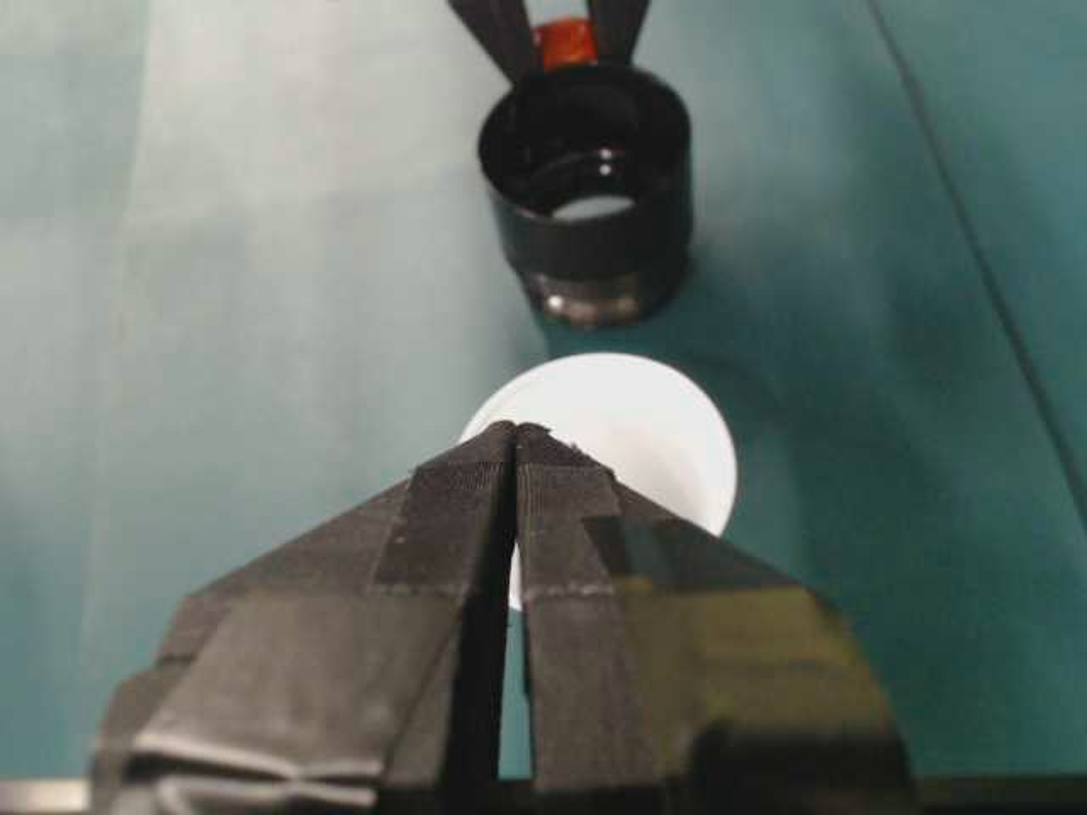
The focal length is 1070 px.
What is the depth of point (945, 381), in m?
0.36
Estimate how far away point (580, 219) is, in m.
0.32
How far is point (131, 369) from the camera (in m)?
0.42
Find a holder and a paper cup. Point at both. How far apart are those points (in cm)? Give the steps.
Holder: pixel (586, 194), depth ~ 38.1 cm
Paper cup: pixel (654, 442), depth ~ 34.9 cm
Difference in the image plane ~ 9.2 cm
Depth difference = 38.1 - 34.9 = 3.2 cm
Distance = sqrt(difference in the image plane**2 + depth difference**2) = sqrt(9.2**2 + 3.2**2) = 9.7 cm
